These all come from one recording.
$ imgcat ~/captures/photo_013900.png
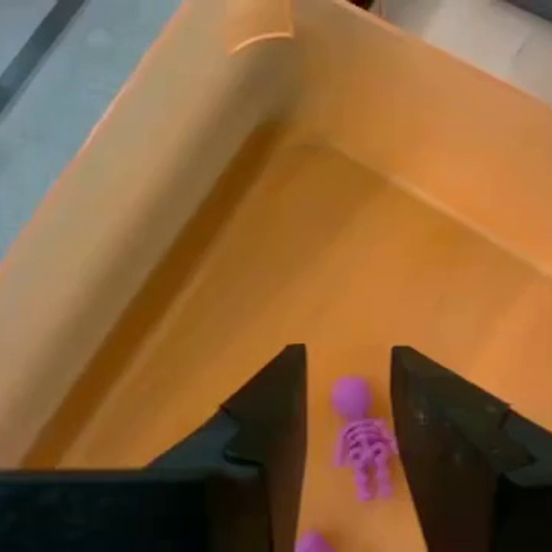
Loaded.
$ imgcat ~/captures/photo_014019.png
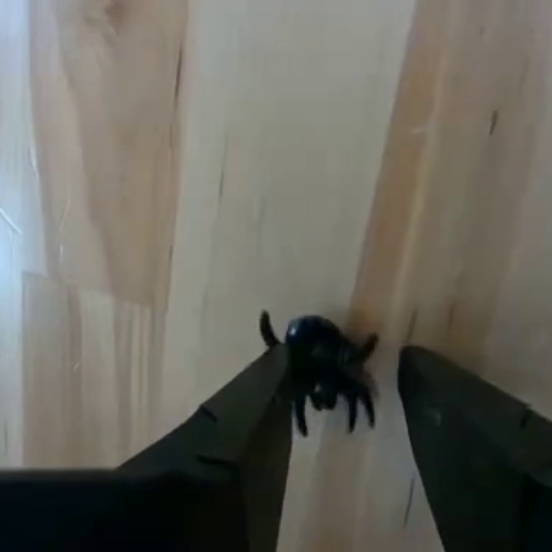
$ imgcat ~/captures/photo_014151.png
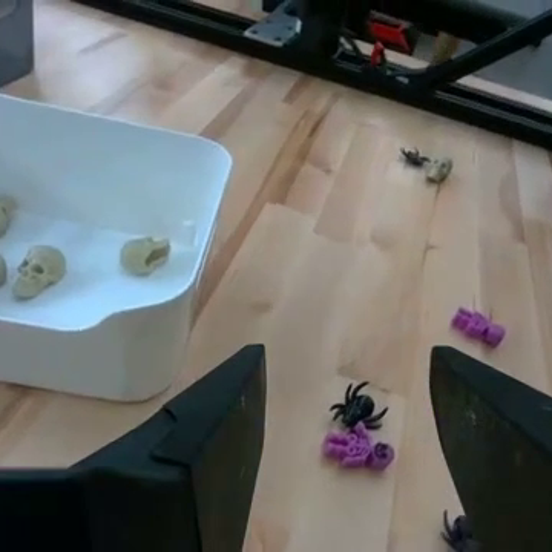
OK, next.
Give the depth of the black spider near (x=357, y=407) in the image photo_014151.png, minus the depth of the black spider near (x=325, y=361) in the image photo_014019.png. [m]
0.163
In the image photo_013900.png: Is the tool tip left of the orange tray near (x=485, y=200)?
Yes.
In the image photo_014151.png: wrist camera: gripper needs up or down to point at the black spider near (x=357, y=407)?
down
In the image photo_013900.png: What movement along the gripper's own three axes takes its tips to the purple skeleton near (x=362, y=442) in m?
0.006 right, then 0.036 down, then 0.020 forward
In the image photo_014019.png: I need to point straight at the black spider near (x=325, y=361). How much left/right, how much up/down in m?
0.006 left, then 0.003 up
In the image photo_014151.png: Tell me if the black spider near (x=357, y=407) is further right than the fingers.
Yes.
